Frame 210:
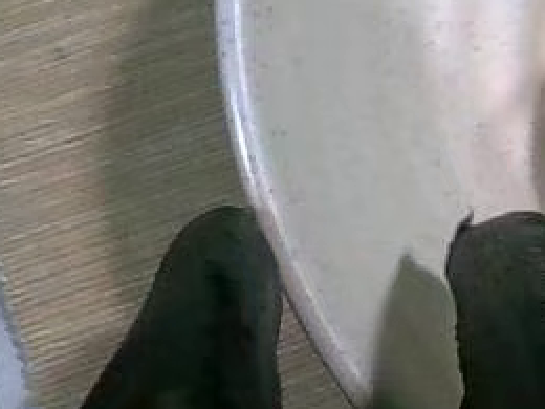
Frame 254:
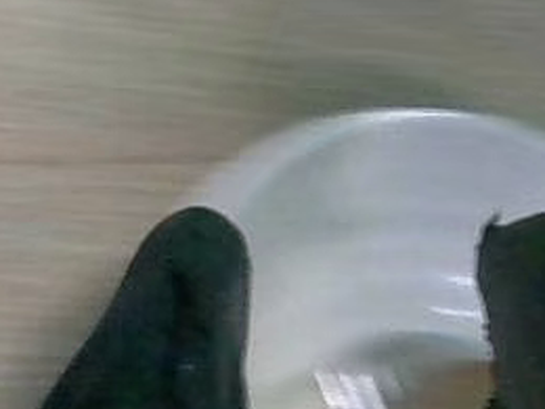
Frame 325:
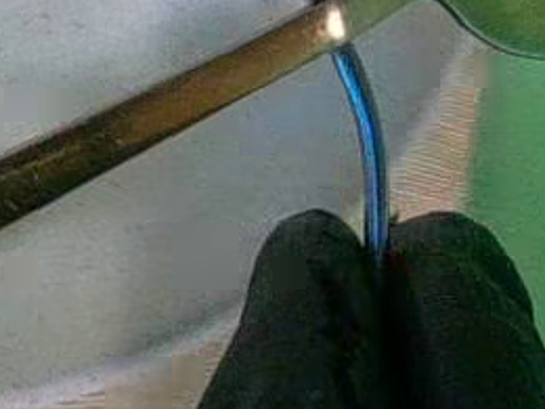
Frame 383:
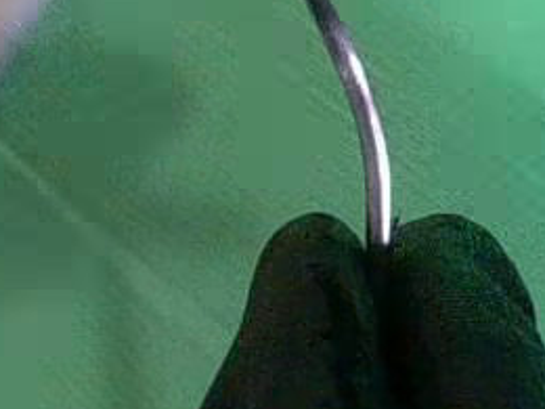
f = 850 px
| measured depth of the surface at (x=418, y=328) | 0.07 meters |
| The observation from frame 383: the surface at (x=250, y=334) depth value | 0.08 meters |
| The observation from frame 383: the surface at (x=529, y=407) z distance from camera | 0.06 meters |
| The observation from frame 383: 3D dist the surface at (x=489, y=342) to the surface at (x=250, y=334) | 0.02 meters |
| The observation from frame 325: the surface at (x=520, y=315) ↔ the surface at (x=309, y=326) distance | 0.02 meters |
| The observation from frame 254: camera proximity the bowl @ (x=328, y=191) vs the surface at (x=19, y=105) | The bowl @ (x=328, y=191) |
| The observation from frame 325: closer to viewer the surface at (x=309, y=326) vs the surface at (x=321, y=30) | The surface at (x=309, y=326) |
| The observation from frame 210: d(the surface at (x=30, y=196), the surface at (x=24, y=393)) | 0.04 meters |
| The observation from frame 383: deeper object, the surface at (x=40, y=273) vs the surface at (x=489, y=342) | The surface at (x=40, y=273) |
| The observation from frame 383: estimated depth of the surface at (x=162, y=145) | 0.22 meters |
